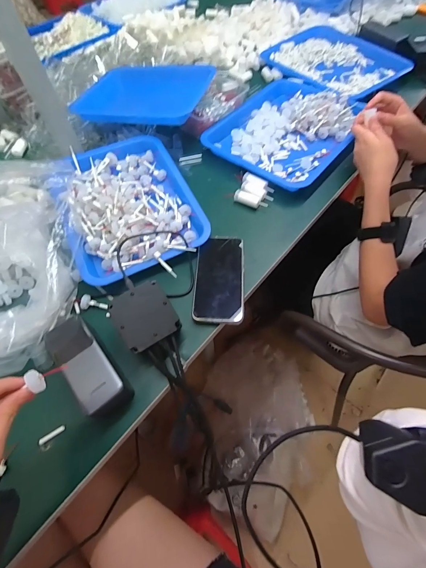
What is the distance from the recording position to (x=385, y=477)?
0.144 metres

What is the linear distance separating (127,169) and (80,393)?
1.348 ft

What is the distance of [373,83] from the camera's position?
722mm

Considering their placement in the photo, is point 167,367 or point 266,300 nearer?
point 167,367

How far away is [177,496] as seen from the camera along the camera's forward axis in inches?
32.93

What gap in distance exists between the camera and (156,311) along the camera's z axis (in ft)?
1.233

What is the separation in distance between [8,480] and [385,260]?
62.9 cm

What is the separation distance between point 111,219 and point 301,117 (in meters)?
0.478

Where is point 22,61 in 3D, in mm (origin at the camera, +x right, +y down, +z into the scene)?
(-291, -341, 437)

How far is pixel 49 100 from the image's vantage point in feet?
1.596

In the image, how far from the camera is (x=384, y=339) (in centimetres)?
59.4

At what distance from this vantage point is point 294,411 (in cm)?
90.5

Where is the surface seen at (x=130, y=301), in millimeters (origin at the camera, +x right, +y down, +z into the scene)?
(-108, 22, 371)

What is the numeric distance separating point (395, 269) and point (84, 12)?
1317mm

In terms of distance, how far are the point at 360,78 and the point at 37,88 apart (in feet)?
2.456

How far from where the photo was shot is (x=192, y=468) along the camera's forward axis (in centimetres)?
87.6

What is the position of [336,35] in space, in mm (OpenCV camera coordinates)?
(357, -719, 825)

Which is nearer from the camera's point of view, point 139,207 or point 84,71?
point 139,207

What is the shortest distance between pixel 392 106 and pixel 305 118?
168 mm

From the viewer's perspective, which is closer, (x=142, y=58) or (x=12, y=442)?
(x=12, y=442)

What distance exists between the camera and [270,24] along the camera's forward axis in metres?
0.873

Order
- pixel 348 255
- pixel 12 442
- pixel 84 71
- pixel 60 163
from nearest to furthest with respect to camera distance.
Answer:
pixel 12 442 < pixel 60 163 < pixel 348 255 < pixel 84 71

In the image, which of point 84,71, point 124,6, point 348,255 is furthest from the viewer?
point 124,6
